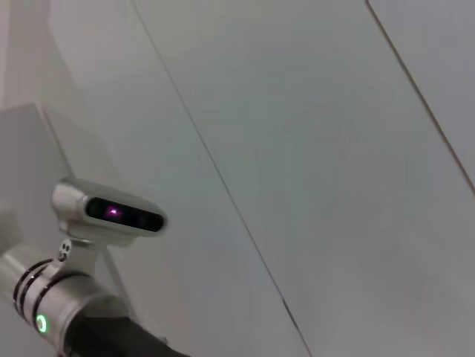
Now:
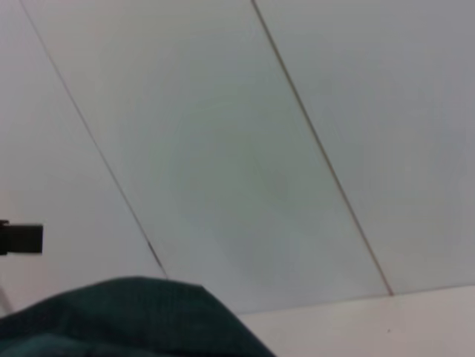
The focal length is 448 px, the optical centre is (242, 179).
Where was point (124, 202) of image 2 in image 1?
[261, 261]
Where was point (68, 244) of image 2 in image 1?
[206, 296]
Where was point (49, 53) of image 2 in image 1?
[197, 119]
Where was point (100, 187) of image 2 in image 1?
[239, 244]
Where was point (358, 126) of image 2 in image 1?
out of view
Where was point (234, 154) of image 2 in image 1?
[382, 222]
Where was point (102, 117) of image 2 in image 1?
[243, 179]
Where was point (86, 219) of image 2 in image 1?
[224, 274]
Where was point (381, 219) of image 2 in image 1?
out of view
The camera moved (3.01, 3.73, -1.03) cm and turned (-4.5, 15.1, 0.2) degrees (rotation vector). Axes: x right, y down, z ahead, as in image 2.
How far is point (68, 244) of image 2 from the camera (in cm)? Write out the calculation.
Match in image 1: (206, 296)
Lens distortion: small
Corrected for the turn = (206, 296) rotated by (4.5, -15.1, -0.2) degrees = (84, 265)
Shift in y = 265 − 244 = 21 px
Pixels from centre = 265 − 179 = 86 px
Depth = (focal length × move down − pixels from centre × move ahead) ÷ shift = (448 × 3.73 − 86 × (-1.03)) ÷ 21 = (1671.04 − (-88.58)) ÷ 21 = 1759.62 ÷ 21 = 83.8 cm
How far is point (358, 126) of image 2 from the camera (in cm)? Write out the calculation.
Match in image 1: out of view, so can't triangulate
Depth ≈ 45.5 cm
